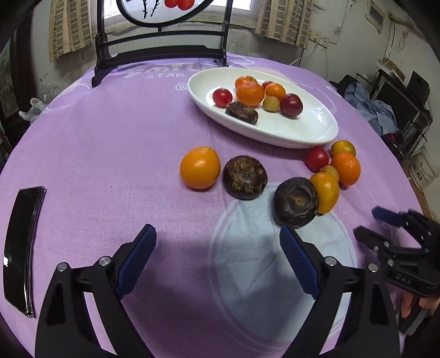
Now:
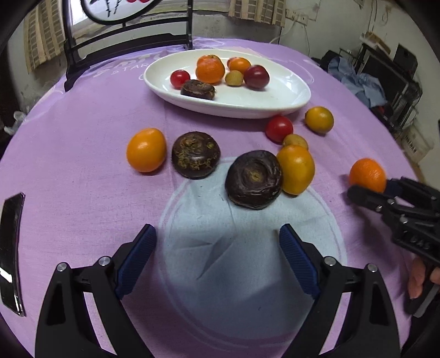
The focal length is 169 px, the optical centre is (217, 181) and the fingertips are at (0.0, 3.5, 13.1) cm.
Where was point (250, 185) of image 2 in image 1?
[297, 209]
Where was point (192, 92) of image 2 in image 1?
[239, 115]
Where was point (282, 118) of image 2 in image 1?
[320, 151]
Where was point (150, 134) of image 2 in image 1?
[205, 153]
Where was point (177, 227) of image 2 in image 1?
[229, 244]
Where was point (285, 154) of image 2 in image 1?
[315, 179]
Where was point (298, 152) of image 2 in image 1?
[327, 178]
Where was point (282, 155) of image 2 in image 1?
[313, 180]
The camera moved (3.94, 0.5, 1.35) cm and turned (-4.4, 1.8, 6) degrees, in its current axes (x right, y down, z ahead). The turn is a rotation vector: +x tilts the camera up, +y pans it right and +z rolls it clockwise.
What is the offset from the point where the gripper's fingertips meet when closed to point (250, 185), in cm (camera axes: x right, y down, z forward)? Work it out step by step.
Same point in image 1: (297, 209)
Lens distortion: too large to triangulate
Depth ≈ 11.5 cm
Right of the camera = (x - centre x) * depth / focal length = (250 - 217) * 11.5 / 169 = 2.2 cm
Down from the camera = (y - centre y) * depth / focal length = (185 - 181) * 11.5 / 169 = 0.3 cm
Offset = (right, down, depth) - fingertips = (2.2, 0.3, 11.5) - (0.0, 3.5, 13.1) = (2.2, -3.2, -1.6) cm
Would the fingertips close on that exact spot? no
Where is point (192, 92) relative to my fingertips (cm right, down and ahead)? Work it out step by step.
Same point in image 1: (239, 115)
Lens distortion: too large to triangulate
Depth ≈ 17.1 cm
Right of the camera ≈ -2.8 cm
Down from the camera ≈ -10.1 cm
Offset = (right, down, depth) - fingertips = (-2.8, -10.1, 17.1) - (0.0, 3.5, 13.1) = (-2.8, -13.6, 4.0) cm
Would the fingertips close on that exact spot? no
